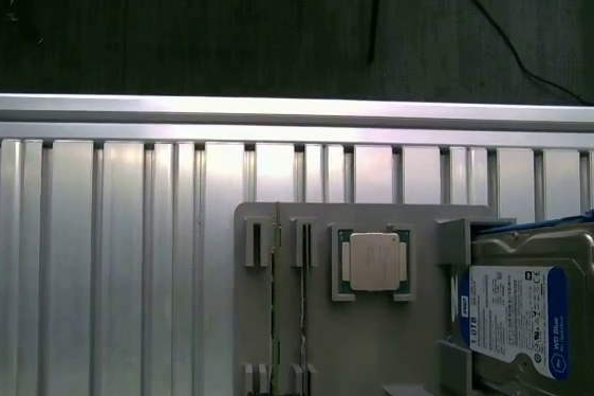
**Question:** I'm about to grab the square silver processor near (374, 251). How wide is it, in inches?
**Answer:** Around 1.5 in.

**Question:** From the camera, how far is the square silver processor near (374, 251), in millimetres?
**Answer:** Around 311 mm.

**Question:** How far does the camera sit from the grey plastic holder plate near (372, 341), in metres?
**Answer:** Around 0.321 m.

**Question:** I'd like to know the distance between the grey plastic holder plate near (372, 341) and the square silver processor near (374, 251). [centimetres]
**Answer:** Around 7.0 cm.

